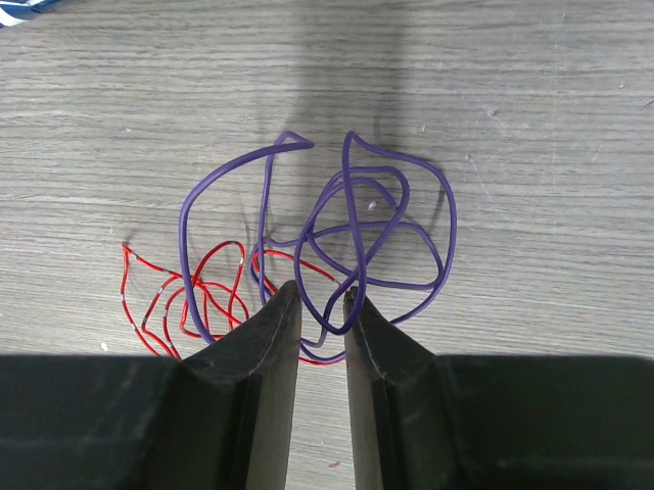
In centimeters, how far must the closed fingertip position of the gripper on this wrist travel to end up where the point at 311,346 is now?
5.0

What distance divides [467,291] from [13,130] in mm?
187

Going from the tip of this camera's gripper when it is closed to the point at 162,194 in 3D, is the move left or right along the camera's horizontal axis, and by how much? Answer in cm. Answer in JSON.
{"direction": "left", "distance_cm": 6.3}

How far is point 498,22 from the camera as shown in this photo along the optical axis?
4.22 inches

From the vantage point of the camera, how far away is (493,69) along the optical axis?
0.373ft

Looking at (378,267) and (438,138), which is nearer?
(438,138)

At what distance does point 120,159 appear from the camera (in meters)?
0.152

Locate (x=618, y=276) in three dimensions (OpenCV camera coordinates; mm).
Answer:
(103, 11, 141)

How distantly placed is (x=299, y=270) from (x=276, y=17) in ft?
0.286

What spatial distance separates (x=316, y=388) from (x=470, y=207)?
12.3 cm

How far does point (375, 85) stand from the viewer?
0.122 m

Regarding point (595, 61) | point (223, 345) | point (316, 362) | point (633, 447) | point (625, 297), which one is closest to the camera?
point (633, 447)

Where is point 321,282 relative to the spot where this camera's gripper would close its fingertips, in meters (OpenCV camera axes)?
(0.000, -0.002, 0.016)

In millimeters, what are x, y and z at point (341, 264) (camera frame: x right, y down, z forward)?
(5, 8, 159)

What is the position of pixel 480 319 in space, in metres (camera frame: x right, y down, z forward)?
(0.062, 0.030, 0.162)

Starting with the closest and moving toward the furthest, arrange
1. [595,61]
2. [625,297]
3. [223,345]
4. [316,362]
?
1. [223,345]
2. [595,61]
3. [625,297]
4. [316,362]

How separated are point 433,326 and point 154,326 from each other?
137 millimetres

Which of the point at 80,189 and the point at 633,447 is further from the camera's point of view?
the point at 80,189

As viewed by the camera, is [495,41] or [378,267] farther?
[378,267]

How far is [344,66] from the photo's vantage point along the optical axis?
0.395 feet

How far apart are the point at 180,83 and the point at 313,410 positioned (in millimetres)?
172

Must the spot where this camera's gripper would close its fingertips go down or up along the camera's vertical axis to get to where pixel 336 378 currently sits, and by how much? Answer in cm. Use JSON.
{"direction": "down", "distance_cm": 4.8}

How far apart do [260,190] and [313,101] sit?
0.039 metres

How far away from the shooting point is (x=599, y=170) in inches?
4.85

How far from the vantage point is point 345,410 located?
8.31 inches

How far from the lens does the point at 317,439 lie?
0.758 feet

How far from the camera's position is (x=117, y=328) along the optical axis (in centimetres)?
20.8
